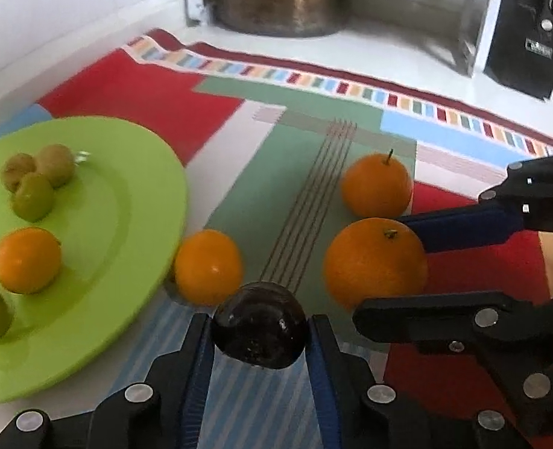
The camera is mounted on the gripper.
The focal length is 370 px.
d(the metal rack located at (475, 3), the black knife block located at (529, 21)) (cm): 11.5
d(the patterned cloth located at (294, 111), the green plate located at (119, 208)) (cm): 16.6
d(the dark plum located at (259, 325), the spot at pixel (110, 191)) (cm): 14.9
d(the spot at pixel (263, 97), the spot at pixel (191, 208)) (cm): 14.7
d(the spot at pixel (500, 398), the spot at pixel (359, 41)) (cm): 45.4
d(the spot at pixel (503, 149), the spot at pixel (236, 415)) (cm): 30.3
